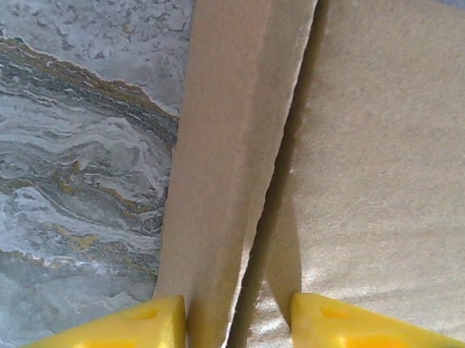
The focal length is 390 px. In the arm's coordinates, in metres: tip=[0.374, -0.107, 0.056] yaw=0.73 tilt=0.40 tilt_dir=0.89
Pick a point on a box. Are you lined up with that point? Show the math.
Box: pixel (358, 153)
Where the gripper would land: (235, 314)
Gap right in the picture ≈ 0.030 m
Gap up in the picture ≈ 0.036 m
Picture right, in the arm's axes = (cos(yaw), sin(yaw)) = (cos(0.73), sin(0.73)) = (0.745, 0.667)
Picture up, in the arm's axes = (-sin(yaw), cos(yaw)) = (-0.667, 0.745)
Move = gap right × picture right + gap up × picture up = 0.030 × (0.745, 0.667) + 0.036 × (-0.667, 0.745) = (-0.002, 0.047) m
New position = tip + move = (0.374, -0.107) + (-0.002, 0.047) = (0.372, -0.060) m
Distance to move = √((-0.002)² + 0.047²) = 0.047 m
Lined up (within 0.02 m)? 0.047 ≥ 0.02, so no
